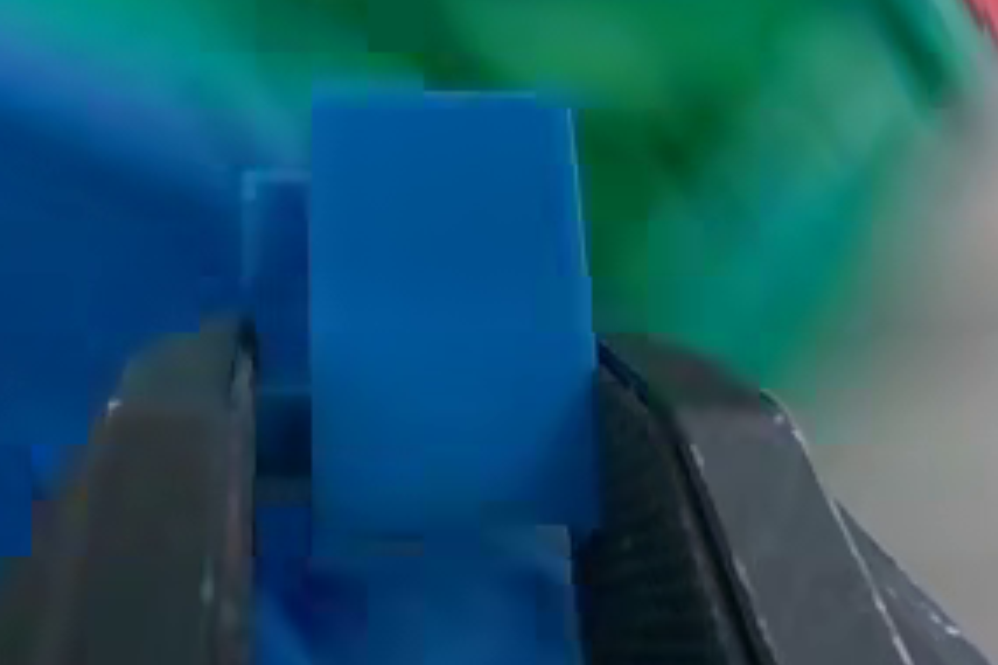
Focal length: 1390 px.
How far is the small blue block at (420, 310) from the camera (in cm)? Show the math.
True span ≈ 2.9 cm
Edge pixels: (401, 88), (441, 534)
Span in the image = √((441 − 401)² + (534 − 88)²) = 448 px
Depth = focal length × true span / span in the image = 1390 × 2.9 / 448 = 9.0 cm
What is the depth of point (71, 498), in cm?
7.1
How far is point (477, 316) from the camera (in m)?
0.087
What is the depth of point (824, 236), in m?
0.217
